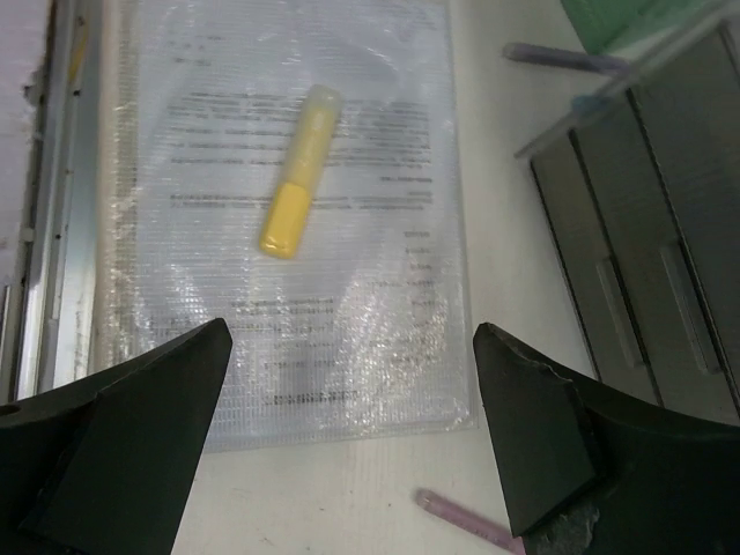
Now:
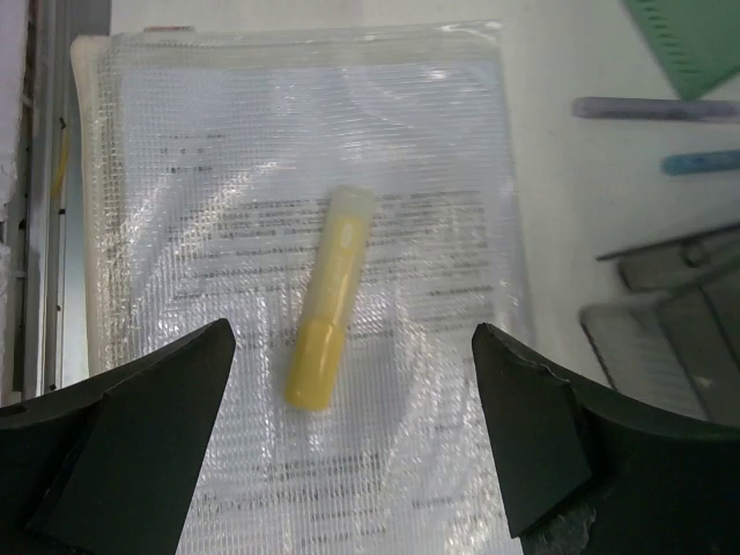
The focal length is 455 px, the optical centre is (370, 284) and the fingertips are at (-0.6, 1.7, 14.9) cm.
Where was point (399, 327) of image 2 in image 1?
[356, 202]
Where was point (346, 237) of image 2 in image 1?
[317, 123]
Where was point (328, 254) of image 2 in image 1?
[303, 136]
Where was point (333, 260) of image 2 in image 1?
[306, 140]
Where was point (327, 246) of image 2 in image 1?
[301, 131]
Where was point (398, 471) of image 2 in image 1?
[348, 313]
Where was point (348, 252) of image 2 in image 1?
[319, 135]
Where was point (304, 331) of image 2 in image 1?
[279, 192]
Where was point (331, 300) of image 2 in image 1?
[303, 170]
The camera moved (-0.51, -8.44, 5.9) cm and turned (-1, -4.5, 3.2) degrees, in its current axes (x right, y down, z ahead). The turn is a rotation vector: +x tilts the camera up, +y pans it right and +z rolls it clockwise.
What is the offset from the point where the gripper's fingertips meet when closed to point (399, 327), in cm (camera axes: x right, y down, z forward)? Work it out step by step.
Same point in image 1: (356, 202)
Lens distortion: small
Corrected for the turn = (356, 202) rotated by (1, 4.5, -3.2) degrees = (387, 194)
Shift in y = 194 - 327 = -133 px
Pixels from centre = 194 - 284 = -90 px
Depth = (focal length * move down - pixels from centre * move ahead) / shift = (455 * (-8.44) - (-90) * 5.9) / (-133) = (-3840.2 - (-531)) / (-133) = -3309.2 / (-133) = 24.9 cm
Right of the camera = (x - centre x) * depth / focal length = (399 - 370) * 24.9 / 455 = 1.6 cm
Down from the camera = (y - centre y) * depth / focal length = (327 - 284) * 24.9 / 455 = 2.4 cm
Offset = (right, down, depth) - fingertips = (1.6, 2.4, 24.9) - (-0.6, 1.7, 14.9) = (2.2, 0.7, 10.0) cm
Between the fingers? no
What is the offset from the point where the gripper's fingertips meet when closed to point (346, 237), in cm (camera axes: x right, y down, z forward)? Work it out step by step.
Same point in image 1: (317, 123)
Lens distortion: small
Corrected for the turn = (317, 123) rotated by (1, 4.5, -3.2) degrees = (344, 117)
Shift in y = 117 - 237 = -120 px
Pixels from centre = 117 - 284 = -167 px
Depth = (focal length * move down - pixels from centre * move ahead) / shift = (455 * (-8.44) - (-167) * 5.9) / (-120) = (-3840.2 - (-985.3)) / (-120) = -2854.9 / (-120) = 23.8 cm
Right of the camera = (x - centre x) * depth / focal length = (346 - 370) * 23.8 / 455 = -1.3 cm
Down from the camera = (y - centre y) * depth / focal length = (237 - 284) * 23.8 / 455 = -2.5 cm
Offset = (right, down, depth) - fingertips = (-1.3, -2.5, 23.8) - (-0.6, 1.7, 14.9) = (-0.7, -4.2, 8.9) cm
Between the fingers? no
